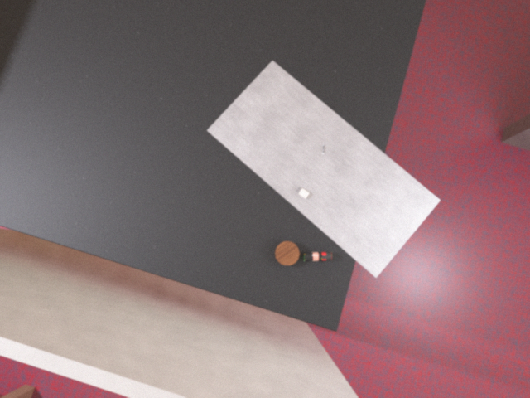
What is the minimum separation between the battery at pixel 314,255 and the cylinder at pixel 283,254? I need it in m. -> 0.012 m
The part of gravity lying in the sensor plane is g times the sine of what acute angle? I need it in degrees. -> 8°
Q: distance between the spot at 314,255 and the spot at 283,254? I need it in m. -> 0.077 m
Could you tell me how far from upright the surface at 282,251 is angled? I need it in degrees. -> 90°
